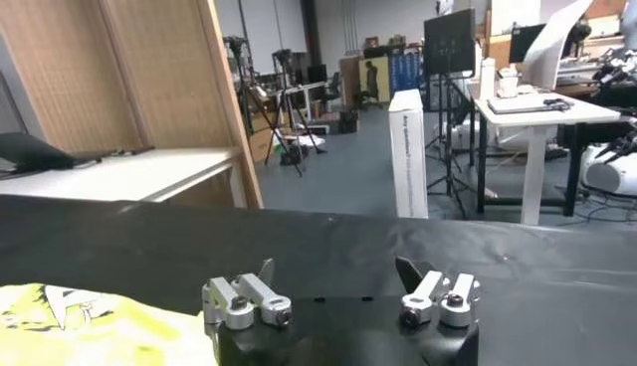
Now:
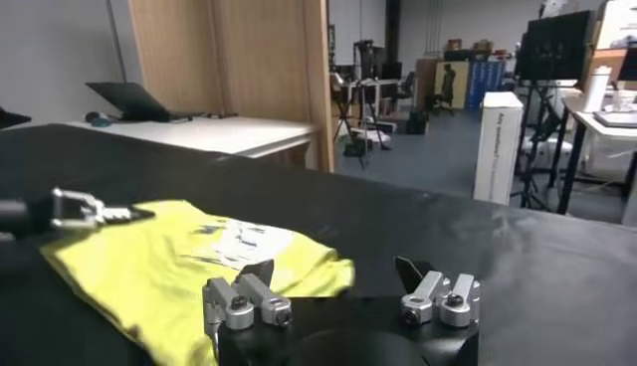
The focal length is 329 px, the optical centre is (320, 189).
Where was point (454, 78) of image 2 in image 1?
[376, 73]
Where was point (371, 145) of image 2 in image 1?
[306, 151]
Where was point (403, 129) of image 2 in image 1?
[336, 130]
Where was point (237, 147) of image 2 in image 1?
[149, 189]
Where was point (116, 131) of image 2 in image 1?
[9, 189]
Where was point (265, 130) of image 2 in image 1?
[182, 163]
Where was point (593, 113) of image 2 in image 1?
[487, 101]
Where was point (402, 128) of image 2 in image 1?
[335, 129]
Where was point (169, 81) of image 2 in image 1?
[72, 119]
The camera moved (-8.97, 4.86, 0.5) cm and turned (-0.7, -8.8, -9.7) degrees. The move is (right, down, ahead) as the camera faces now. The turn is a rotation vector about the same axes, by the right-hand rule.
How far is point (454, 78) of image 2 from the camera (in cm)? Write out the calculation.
Same point in image 1: (376, 73)
Lens distortion: small
Without the rotation = (376, 73) rotated by (0.7, 8.8, 9.7) degrees = (450, 79)
Parallax in x = 450 − 454 = -4 px, too small to triangulate
Depth by eye ≈ 628.7 cm
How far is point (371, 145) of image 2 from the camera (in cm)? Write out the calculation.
Same point in image 1: (306, 151)
Lens distortion: small
Without the rotation = (306, 151) rotated by (0.7, 8.8, 9.7) degrees = (363, 149)
Parallax in x = 363 − 371 = -8 px, too small to triangulate
Depth by eye ≈ 437.0 cm
